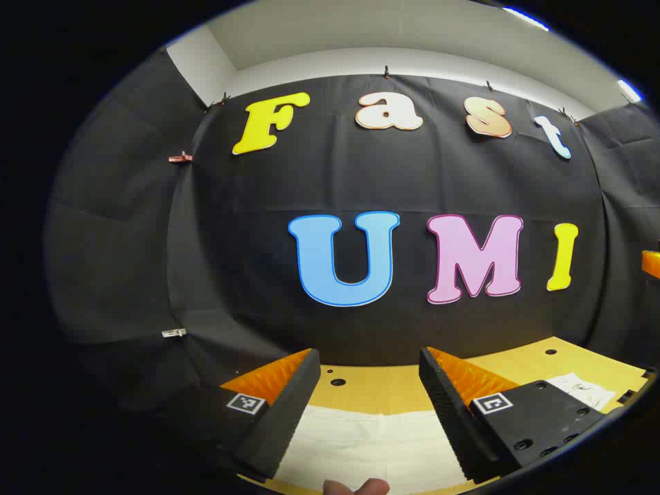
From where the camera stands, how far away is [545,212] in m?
0.495

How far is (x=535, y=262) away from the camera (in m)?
0.514

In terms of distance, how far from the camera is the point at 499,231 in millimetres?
543

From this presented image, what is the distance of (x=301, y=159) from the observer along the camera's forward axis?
67.0 cm

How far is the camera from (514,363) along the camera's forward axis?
0.502 meters

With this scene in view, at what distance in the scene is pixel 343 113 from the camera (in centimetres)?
64.2

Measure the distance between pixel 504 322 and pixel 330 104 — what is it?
3.651 feet

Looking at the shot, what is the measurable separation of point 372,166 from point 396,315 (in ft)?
1.772

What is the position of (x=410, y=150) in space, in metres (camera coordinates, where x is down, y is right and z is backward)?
(-0.354, 0.241, -0.598)

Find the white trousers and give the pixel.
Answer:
(370,447)

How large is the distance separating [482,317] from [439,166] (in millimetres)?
600

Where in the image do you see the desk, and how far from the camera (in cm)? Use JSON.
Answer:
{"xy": [377, 388], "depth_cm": 59.2}

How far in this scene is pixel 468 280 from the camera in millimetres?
573

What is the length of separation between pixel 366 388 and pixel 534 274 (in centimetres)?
75.9

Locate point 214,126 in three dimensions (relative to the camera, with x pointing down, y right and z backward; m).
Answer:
(-0.615, -0.567, -0.765)

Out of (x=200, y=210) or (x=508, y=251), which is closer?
(x=508, y=251)

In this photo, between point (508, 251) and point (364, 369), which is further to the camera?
point (364, 369)

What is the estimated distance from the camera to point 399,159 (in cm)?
60.6
